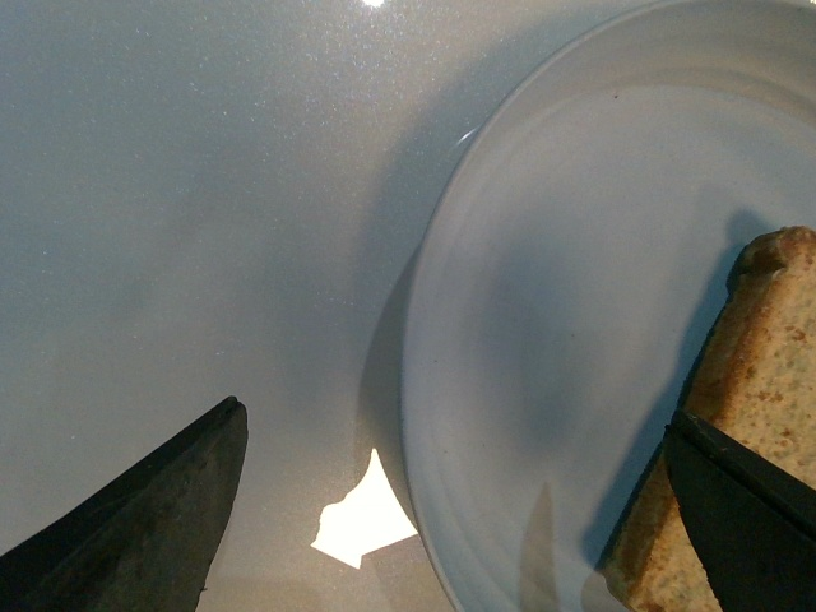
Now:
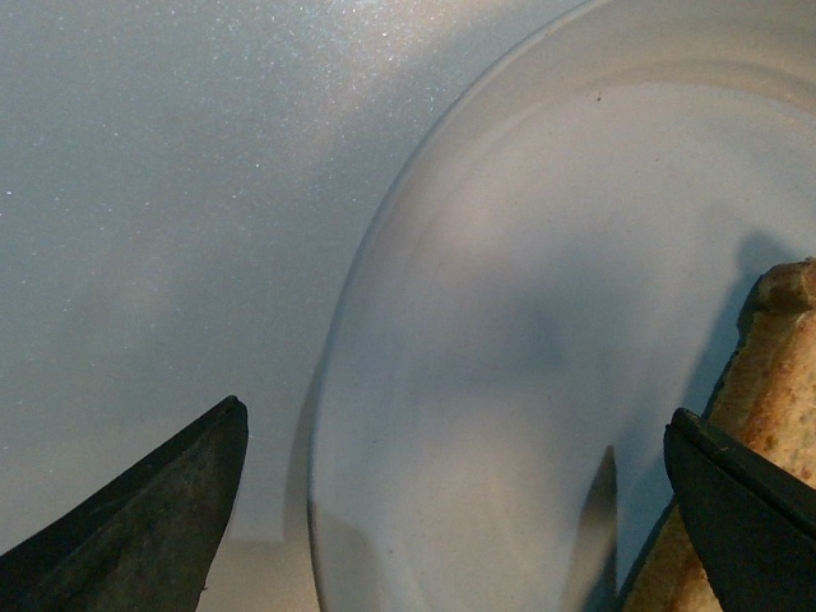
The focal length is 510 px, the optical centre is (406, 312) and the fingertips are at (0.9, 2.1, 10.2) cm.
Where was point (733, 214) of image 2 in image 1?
[723, 194]
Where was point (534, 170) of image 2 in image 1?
[561, 153]
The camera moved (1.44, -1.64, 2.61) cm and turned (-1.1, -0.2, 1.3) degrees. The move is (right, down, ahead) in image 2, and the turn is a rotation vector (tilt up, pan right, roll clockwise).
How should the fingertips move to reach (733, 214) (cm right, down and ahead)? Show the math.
Match in image 1: (723, 194)
Lens distortion: small
Without the rotation = (723, 194) rotated by (1.1, 0.2, -1.3) degrees = (724, 176)
Shift in y = 176 - 214 = -38 px
Pixels from centre = 176 - 312 = -136 px
Depth = (focal length · move down - pixels from centre · move ahead) / shift = (510 · (-1.64) - (-136) · 2.61) / (-38) = (-836.4 - (-354.96)) / (-38) = -481.44 / (-38) = 12.7 cm
Right of the camera = (x - centre x) · depth / focal length = (733 - 406) · 12.7 / 510 = 8.1 cm
Down from the camera = (y - centre y) · depth / focal length = (214 - 312) · 12.7 / 510 = -2.4 cm
Offset = (right, down, depth) - fingertips = (8.1, -2.4, 12.7) - (0.9, 2.1, 10.2) = (7.2, -4.5, 2.5) cm
Is that point where the fingertips would close? no
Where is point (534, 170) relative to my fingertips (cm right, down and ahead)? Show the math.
Match in image 1: (561, 153)
Lens distortion: small
Without the rotation = (561, 153) rotated by (1.1, 0.2, -1.3) degrees = (560, 138)
Shift in y = 138 - 170 = -32 px
Pixels from centre = 138 - 312 = -174 px
Depth = (focal length · move down - pixels from centre · move ahead) / shift = (510 · (-1.64) - (-174) · 2.61) / (-32) = (-836.4 - (-454.14)) / (-32) = -382.26 / (-32) = 11.9 cm
Right of the camera = (x - centre x) · depth / focal length = (534 - 406) · 11.9 / 510 = 3.0 cm
Down from the camera = (y - centre y) · depth / focal length = (170 - 312) · 11.9 / 510 = -3.3 cm
Offset = (right, down, depth) - fingertips = (3.0, -3.3, 11.9) - (0.9, 2.1, 10.2) = (2.1, -5.4, 1.7) cm
Is that point where the fingertips would close? no
